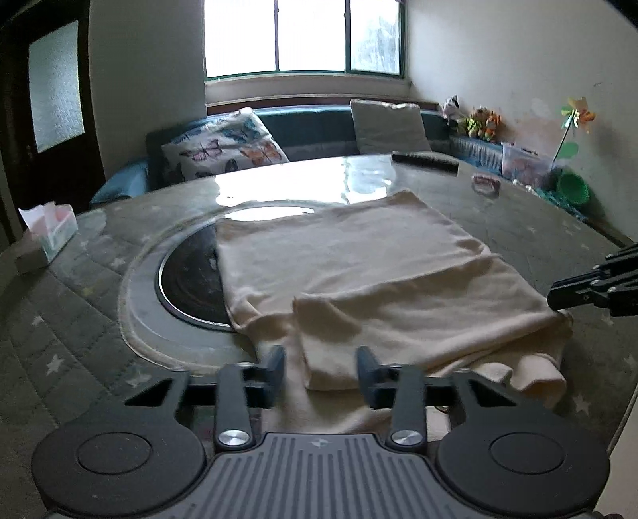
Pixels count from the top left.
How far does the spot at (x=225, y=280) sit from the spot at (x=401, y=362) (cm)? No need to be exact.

17 cm

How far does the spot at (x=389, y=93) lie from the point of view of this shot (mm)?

2529 mm

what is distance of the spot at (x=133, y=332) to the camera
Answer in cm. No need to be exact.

22 cm

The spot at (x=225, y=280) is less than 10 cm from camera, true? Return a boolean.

false

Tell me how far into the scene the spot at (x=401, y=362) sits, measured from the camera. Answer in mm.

173 mm

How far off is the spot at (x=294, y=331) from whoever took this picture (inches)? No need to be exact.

8 in

